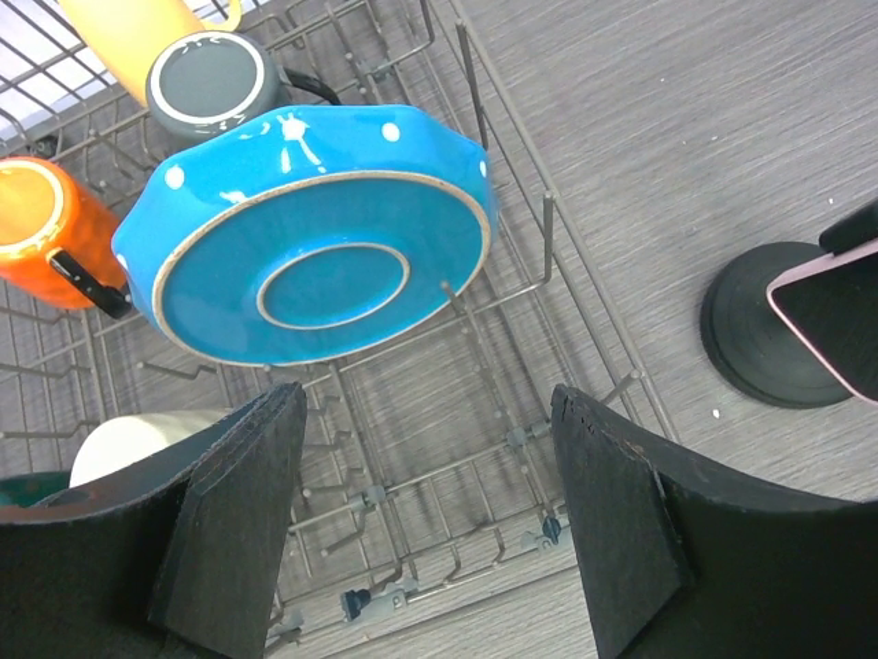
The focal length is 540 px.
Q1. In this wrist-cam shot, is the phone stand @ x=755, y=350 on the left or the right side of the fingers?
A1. right

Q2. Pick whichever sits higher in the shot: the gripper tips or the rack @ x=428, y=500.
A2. the gripper tips

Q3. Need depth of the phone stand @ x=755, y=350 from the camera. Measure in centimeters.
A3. 34.6

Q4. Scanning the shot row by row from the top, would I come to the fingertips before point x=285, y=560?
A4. yes

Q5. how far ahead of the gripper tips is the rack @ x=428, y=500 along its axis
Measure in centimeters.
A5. 7.0

